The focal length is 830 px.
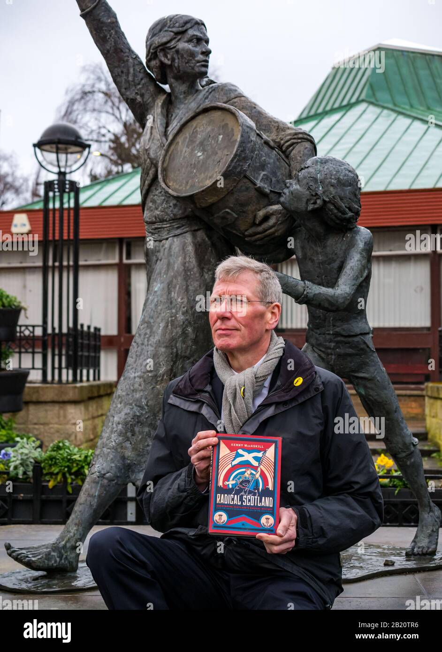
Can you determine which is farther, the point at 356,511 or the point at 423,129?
the point at 423,129

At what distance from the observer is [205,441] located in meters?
2.55

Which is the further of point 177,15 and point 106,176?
point 106,176

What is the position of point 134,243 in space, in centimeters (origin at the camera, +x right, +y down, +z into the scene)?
(-175, -168, 1677)

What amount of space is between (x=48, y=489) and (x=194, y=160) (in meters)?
3.22

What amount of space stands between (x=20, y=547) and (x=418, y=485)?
2230mm

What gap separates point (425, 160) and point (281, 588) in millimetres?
14660

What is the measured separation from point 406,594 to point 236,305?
2003 mm

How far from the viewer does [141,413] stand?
4434 mm

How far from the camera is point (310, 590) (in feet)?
8.71

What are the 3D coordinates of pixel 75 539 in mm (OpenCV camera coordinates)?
(-739, 1085, 4199)

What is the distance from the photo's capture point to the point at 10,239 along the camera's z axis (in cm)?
1656

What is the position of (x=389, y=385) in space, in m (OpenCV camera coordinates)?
(0.94, 0.33, 4.61)

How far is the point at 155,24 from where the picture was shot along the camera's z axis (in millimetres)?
4551

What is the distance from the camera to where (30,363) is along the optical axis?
54.9 feet

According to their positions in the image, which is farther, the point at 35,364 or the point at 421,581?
the point at 35,364

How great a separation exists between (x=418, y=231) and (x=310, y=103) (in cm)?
959

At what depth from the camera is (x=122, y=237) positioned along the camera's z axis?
16.2m

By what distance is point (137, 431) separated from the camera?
174 inches

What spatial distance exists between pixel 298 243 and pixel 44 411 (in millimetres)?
7698

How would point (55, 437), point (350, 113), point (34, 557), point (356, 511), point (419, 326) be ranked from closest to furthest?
1. point (356, 511)
2. point (34, 557)
3. point (55, 437)
4. point (419, 326)
5. point (350, 113)

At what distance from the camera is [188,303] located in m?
4.50

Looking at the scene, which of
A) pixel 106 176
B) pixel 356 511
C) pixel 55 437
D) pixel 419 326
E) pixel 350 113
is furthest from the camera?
pixel 106 176
